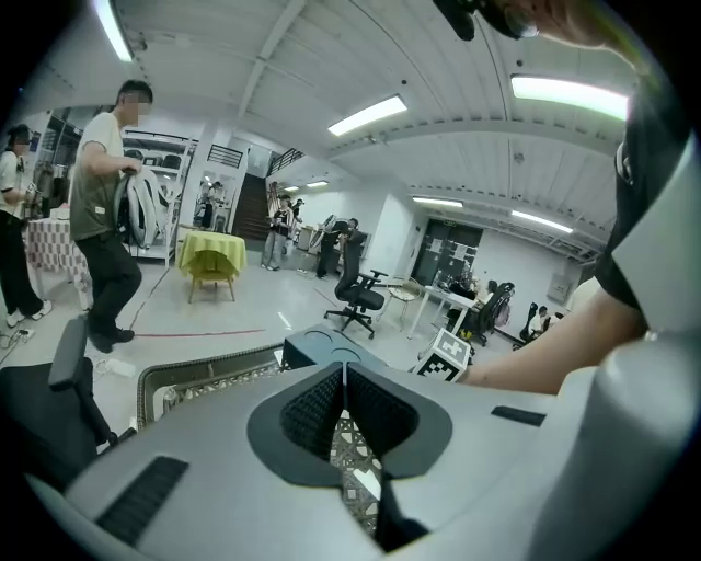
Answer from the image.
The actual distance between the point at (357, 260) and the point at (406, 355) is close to 1.26 m.
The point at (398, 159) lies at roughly 2.85 m from the camera.
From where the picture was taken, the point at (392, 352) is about 1.78 m away.
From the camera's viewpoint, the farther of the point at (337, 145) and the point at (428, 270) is the point at (428, 270).
